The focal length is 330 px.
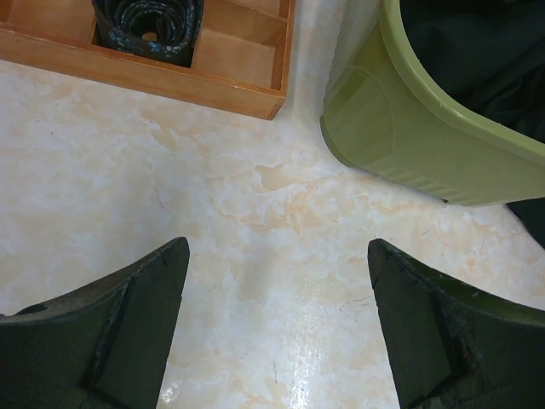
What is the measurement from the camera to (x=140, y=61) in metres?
0.278

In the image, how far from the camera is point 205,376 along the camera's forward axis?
0.290m

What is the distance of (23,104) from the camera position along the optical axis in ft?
0.957

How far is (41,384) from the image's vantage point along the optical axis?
2.42 inches

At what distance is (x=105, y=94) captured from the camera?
12.34 inches

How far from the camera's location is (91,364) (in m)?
0.074

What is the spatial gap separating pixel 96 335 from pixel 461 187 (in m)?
0.337

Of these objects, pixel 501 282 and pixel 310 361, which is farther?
pixel 501 282

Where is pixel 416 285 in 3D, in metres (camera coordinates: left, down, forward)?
(-0.041, 0.023, 0.096)

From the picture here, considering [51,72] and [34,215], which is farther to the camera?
[51,72]

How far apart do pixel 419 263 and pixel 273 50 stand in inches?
12.81

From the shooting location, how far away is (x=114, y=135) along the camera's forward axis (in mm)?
309

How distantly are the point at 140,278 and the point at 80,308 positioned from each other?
2.5 centimetres

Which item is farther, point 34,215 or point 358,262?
point 358,262

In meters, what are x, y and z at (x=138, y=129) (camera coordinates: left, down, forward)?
(0.132, -0.072, 0.316)

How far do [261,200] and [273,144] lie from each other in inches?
2.49

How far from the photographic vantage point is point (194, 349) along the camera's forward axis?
29.2 centimetres

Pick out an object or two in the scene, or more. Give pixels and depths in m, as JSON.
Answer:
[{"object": "wooden tray", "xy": [170, 81], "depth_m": 0.301}]
